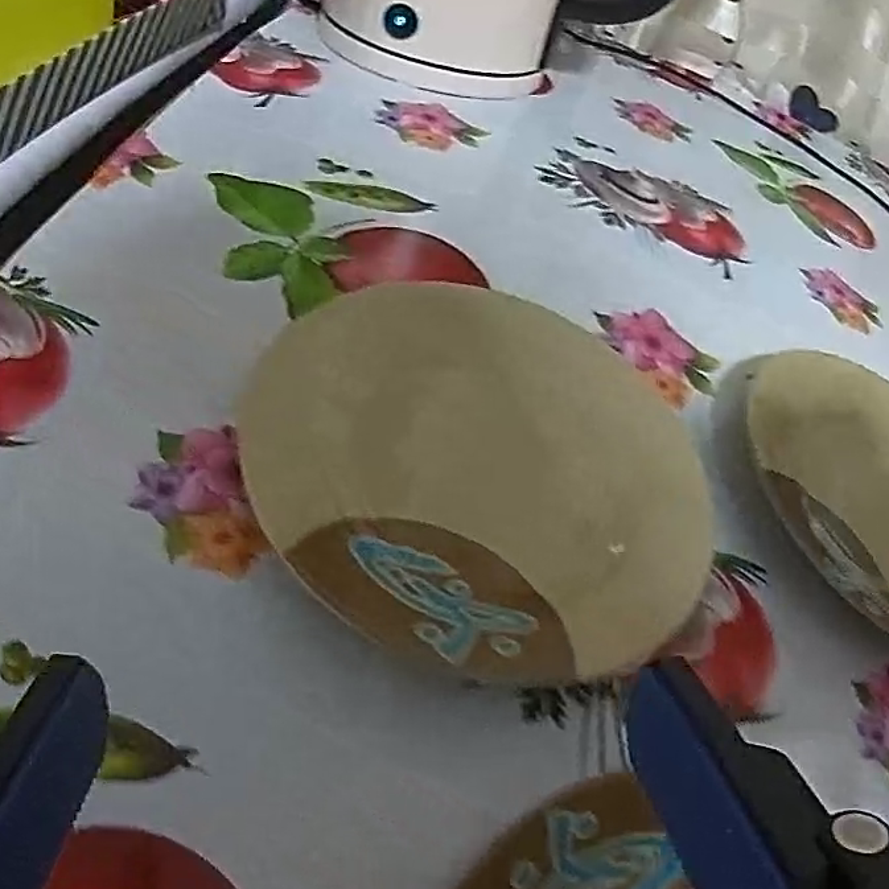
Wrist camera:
Question: In this image, is the beige plate @ <456, 465> narrower than 110mm? (yes/no)
Answer: no

Question: Estimate how far from the lens the beige plate @ <456, 465> is. Roughly is fine.
Answer: 248mm

